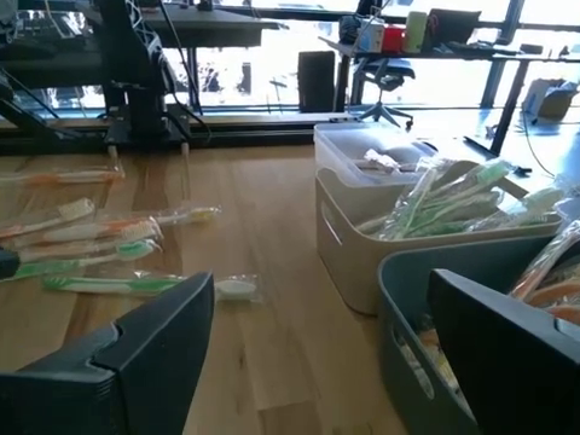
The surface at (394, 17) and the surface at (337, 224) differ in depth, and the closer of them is the surface at (337, 224).
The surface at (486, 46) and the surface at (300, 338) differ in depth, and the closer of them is the surface at (300, 338).
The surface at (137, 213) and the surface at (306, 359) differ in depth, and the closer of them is the surface at (306, 359).
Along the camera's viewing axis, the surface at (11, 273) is 30.5 cm out.
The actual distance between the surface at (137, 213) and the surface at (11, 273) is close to 16.0 cm.
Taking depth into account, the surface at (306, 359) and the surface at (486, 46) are 275.7 cm apart.
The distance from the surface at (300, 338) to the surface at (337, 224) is 9.7 cm.
